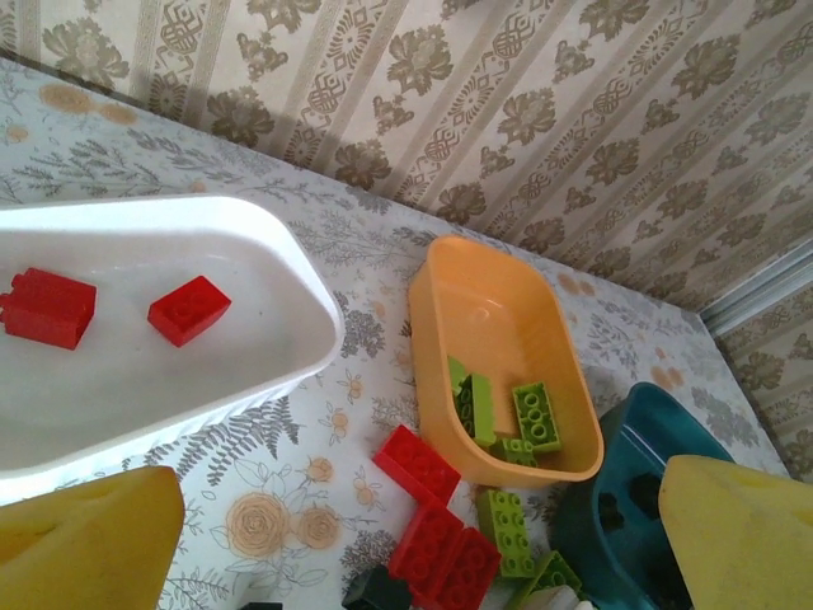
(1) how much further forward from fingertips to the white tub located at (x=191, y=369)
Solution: 0.226 meters
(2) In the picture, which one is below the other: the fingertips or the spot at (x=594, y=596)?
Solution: The spot at (x=594, y=596)
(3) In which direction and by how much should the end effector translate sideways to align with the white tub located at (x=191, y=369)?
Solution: Left by 0.159 meters
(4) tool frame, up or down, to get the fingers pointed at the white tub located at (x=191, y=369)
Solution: Down
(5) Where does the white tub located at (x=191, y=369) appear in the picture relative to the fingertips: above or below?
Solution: Above
